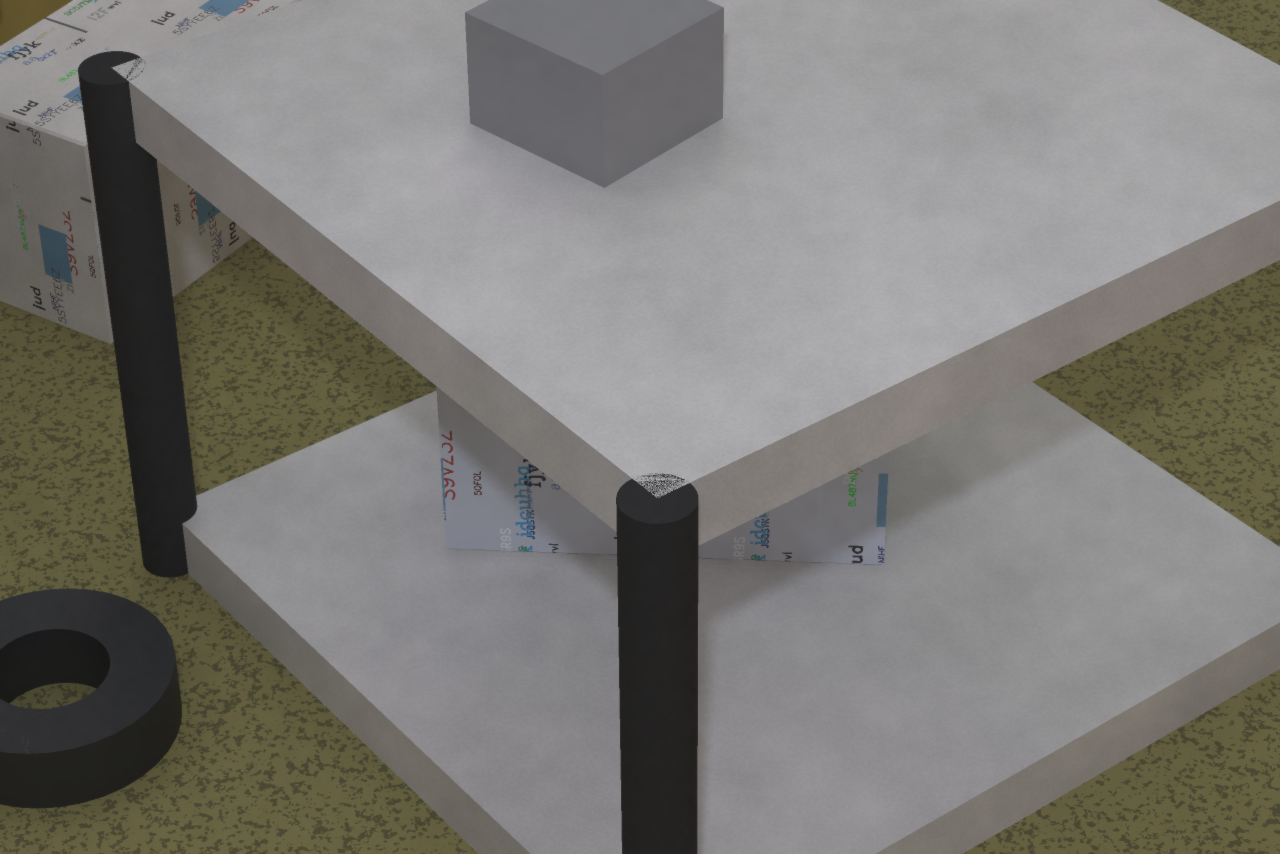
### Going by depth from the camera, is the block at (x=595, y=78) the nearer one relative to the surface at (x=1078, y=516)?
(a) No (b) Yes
(b) Yes

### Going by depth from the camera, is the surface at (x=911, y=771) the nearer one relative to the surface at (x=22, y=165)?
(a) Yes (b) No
(a) Yes

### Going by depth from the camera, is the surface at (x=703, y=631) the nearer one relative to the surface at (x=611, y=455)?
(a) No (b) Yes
(a) No

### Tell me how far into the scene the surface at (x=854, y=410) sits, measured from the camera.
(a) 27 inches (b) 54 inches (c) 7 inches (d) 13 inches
(a) 27 inches

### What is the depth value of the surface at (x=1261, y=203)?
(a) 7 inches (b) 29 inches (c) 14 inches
(b) 29 inches

